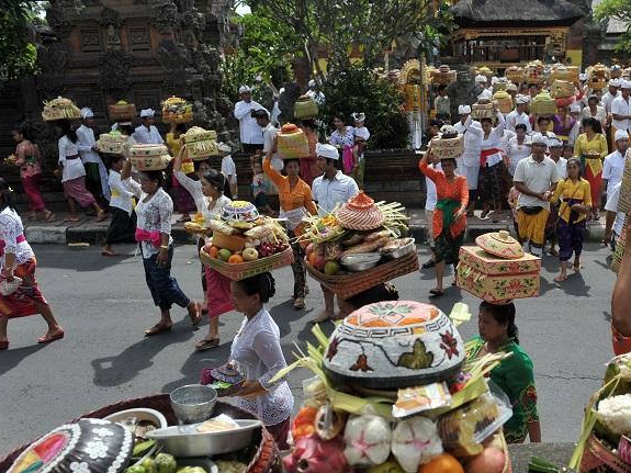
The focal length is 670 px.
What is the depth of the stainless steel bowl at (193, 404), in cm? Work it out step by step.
Edge pixels: (169, 399), (217, 399)
Actual span: about 18.2 cm
Apparent span = 217 - 169 = 48 px
Depth = focal length * actual span / apparent span = 670 * 18.2 / 48 = 254.0 cm
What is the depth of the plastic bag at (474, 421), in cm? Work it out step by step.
Edge pixels: (443, 445), (509, 403)
Actual span: about 23.7 cm
Apparent span = sqrt((509 - 443)^2 + (445 - 403)^2) = 78 px
Depth = focal length * actual span / apparent span = 670 * 23.7 / 78 = 203.6 cm
